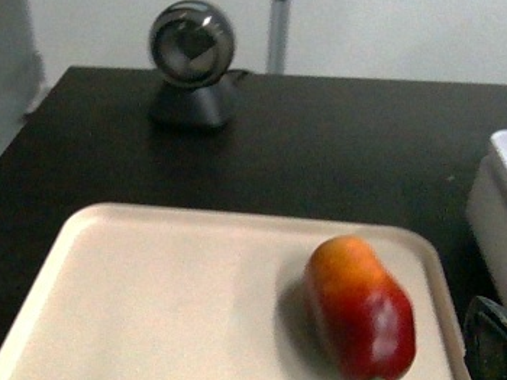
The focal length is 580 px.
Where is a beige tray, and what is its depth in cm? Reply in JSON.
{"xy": [161, 340], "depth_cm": 41.0}
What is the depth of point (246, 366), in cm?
38.8
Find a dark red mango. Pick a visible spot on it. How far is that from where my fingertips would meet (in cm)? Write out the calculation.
Where the fingertips would meet: pixel (226, 324), depth ≈ 10.0 cm
Dark red mango: pixel (362, 308), depth ≈ 35.3 cm
Forward = object depth - fingertip depth = 35.3 - 10.0 = 25.3 cm
Right of the fingertips ≈ 10.5 cm
Down from the fingertips ≈ 4.8 cm
Distance = sqrt(forward^2 + right^2 + down^2) = sqrt(25.3^2 + 10.5^2 + 4.8^2) = 27.8 cm
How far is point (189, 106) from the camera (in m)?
0.633
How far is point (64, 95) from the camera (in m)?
0.727
